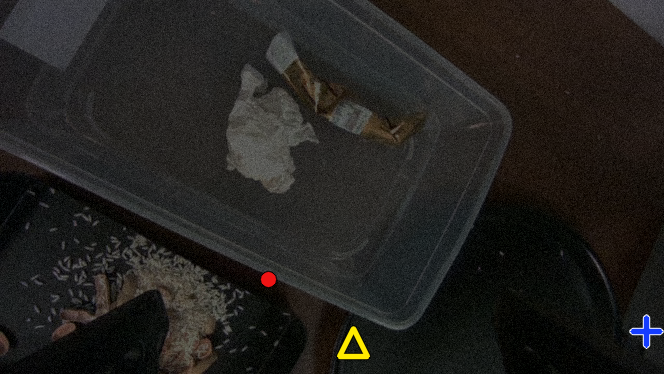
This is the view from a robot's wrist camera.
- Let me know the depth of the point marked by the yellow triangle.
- 345 mm
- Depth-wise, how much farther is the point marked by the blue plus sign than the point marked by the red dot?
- 85 mm
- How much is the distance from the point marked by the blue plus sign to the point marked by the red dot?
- 460 mm
